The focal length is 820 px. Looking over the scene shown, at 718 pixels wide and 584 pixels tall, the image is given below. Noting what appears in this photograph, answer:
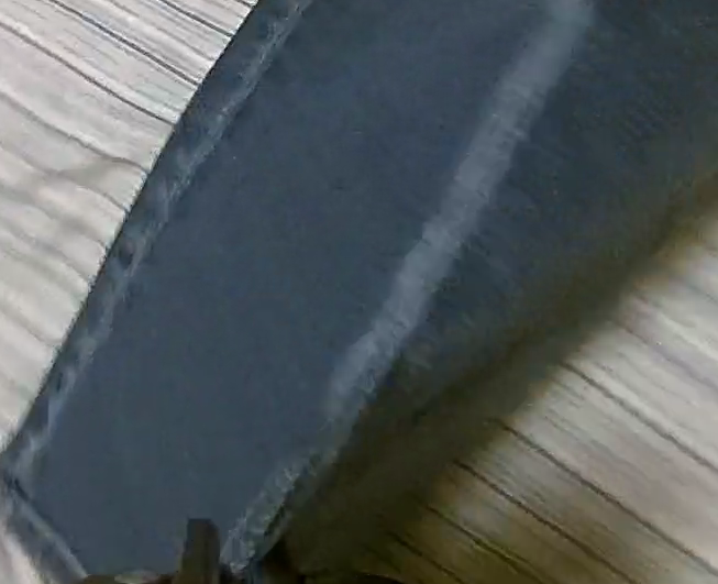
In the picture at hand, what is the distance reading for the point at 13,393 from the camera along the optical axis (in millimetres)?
332

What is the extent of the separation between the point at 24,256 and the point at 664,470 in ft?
0.912

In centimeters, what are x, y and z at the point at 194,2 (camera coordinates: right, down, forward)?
(-6.7, -12.5, 32.7)

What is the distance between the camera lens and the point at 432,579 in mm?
285

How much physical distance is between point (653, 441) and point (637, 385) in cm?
2.1

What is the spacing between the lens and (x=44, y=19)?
1.125 ft

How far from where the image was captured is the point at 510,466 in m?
0.283

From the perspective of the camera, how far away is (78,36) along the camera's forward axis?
0.339 metres

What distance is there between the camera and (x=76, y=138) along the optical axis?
1.103 ft

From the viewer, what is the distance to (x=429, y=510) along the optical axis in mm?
287

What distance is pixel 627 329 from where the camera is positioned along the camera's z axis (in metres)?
0.278

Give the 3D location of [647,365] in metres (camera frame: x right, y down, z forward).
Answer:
(0.104, 0.025, 0.276)

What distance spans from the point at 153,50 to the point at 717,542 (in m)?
0.300

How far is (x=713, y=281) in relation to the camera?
0.894ft

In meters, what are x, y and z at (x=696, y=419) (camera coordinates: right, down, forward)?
(0.123, 0.043, 0.271)
